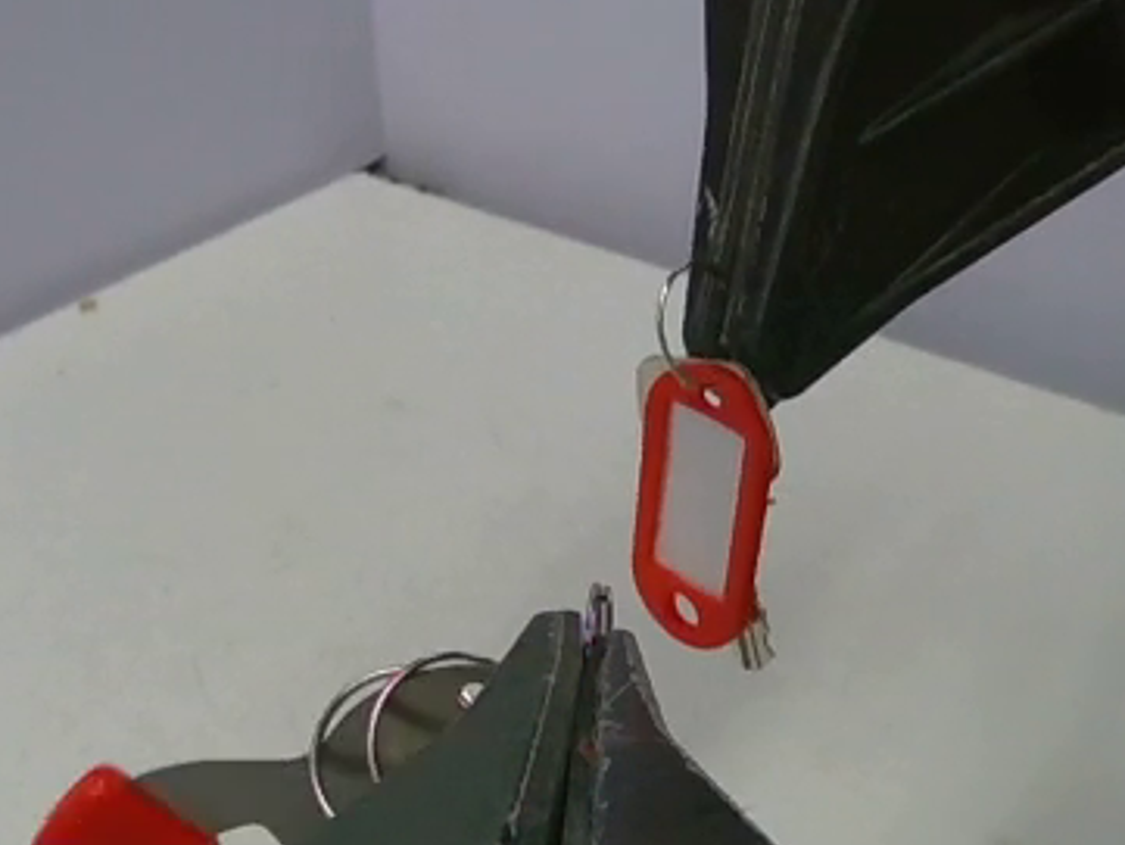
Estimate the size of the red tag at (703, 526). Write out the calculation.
Real size ~ 4.3 cm
Endpoints: (695, 646), (716, 363)
Size in the image = sqrt((716 - 695)**2 + (646 - 363)**2) = 284 px
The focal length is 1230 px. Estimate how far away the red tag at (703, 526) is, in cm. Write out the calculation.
Distance = focal length * real size / size in the image = 1230 * 4.3 / 284 = 18.6 cm
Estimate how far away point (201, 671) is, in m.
0.534
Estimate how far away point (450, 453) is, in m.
0.670
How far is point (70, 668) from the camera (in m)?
0.532
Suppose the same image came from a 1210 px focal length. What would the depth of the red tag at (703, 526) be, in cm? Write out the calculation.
Distance = focal length * real size / size in the image = 1210 * 4.3 / 284 = 18.3 cm
